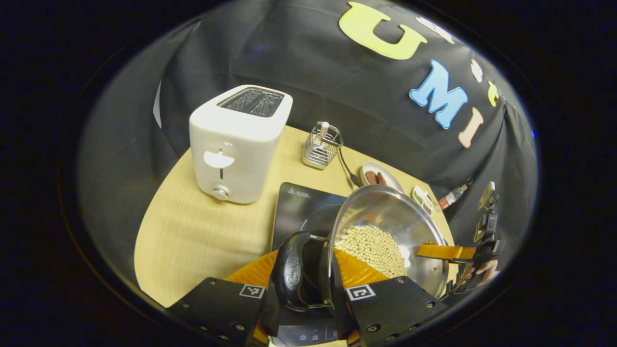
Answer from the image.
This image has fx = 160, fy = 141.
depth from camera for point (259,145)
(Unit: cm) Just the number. 17.3
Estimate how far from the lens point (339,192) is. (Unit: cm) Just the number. 41.5
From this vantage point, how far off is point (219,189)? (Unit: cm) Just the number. 21.9
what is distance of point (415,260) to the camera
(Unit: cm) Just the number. 20.5
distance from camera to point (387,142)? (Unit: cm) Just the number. 64.6
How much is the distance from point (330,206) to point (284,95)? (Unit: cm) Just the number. 28.7
